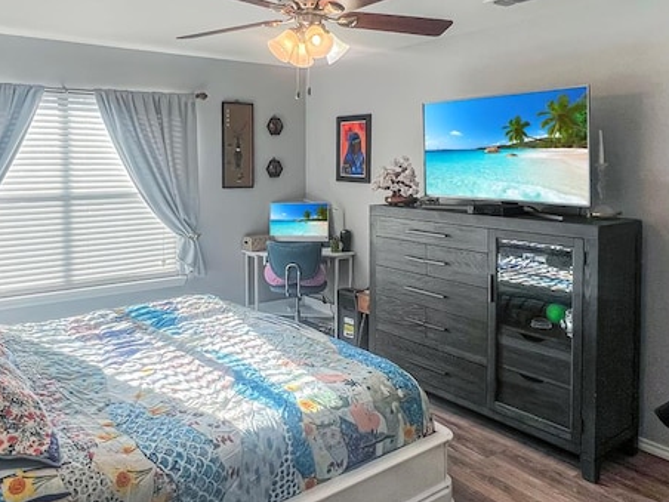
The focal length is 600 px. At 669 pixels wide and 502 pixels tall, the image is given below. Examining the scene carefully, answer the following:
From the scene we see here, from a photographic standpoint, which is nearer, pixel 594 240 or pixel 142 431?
pixel 142 431

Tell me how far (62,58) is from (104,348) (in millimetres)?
2361

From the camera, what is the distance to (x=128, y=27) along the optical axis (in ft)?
12.4

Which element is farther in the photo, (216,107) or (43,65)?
(216,107)

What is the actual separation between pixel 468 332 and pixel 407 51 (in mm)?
2216

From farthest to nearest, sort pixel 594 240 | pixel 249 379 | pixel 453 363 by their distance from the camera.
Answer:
pixel 453 363 > pixel 594 240 > pixel 249 379

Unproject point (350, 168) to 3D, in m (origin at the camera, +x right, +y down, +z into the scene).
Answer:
(0.12, -0.70, 5.18)

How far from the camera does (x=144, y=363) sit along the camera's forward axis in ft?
8.80

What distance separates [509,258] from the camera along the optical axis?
3.39 meters

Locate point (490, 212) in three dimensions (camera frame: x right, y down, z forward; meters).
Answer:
(0.88, -0.22, 3.54)

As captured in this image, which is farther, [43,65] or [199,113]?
[199,113]

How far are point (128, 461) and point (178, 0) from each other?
244 centimetres

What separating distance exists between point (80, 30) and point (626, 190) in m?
3.42

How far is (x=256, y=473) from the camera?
2047 millimetres

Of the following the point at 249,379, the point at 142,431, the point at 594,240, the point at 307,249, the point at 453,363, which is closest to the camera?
the point at 142,431

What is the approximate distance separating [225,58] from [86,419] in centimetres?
364

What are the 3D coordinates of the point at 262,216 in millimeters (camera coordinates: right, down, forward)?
(-650, -302, 5368)

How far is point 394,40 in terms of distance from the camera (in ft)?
14.2

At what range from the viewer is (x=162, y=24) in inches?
147

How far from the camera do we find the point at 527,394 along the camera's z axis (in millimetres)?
3348

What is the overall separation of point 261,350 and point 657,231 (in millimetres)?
2133

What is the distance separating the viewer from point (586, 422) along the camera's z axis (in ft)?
10.0

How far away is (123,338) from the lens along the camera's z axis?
306 cm
